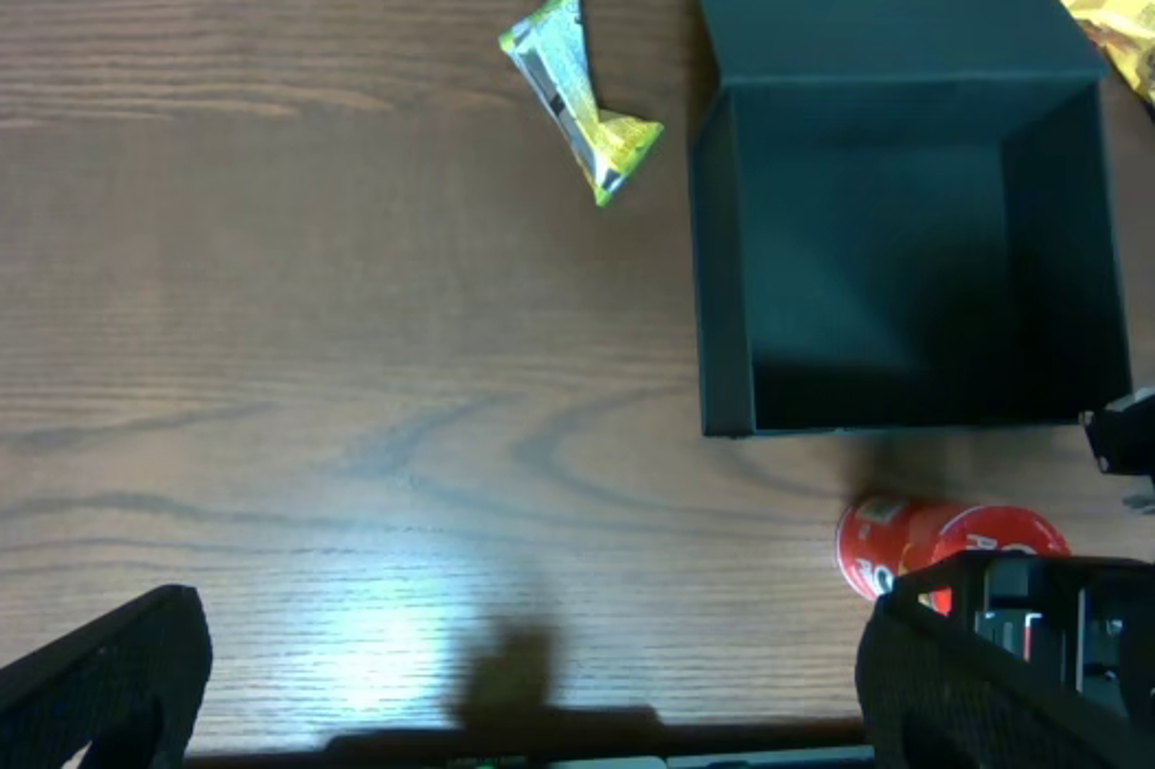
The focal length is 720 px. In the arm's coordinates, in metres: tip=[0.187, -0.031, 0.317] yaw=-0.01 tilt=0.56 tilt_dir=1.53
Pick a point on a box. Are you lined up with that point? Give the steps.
Box: at (906, 253)
Spot straight below the gripper: (515, 490)
Gap right in the picture ≈ 0.239 m
Gap up in the picture ≈ 0.145 m
Picture right, in the arm's axes = (cos(yaw), sin(yaw)) = (cos(-0.01), sin(-0.01)) = (1.000, -0.010)
Picture up, in the arm's axes = (-sin(yaw), cos(yaw)) = (0.010, 1.000)
Move = gap right · picture right + gap up · picture up = 0.239 · (1.000, -0.010) + 0.145 · (0.010, 1.000) = (0.240, 0.143) m
Goal = tip + move = (0.187, -0.031) + (0.240, 0.143) = (0.427, 0.112) m
Distance to move = √(0.240² + 0.143²) = 0.279 m
Lined up (within 0.02 m)? 0.279 ≥ 0.02, so no
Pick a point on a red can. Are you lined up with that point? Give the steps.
Red can: at (901, 531)
Spot straight below the gripper: (515, 490)
Gap right in the picture ≈ 0.193 m
Gap up in the picture ≈ -0.016 m
Picture right, in the arm's axes = (cos(yaw), sin(yaw)) = (cos(-0.01), sin(-0.01)) = (1.000, -0.010)
Picture up, in the arm's axes = (-sin(yaw), cos(yaw)) = (0.010, 1.000)
Move = gap right · picture right + gap up · picture up = 0.193 · (1.000, -0.010) + (-0.016) · (0.010, 1.000) = (0.193, -0.018) m
Goal = tip + move = (0.187, -0.031) + (0.193, -0.018) = (0.380, -0.049) m
Distance to move = √(0.193² + (-0.018)²) = 0.194 m
Lined up (within 0.02 m)? 0.194 ≥ 0.02, so no
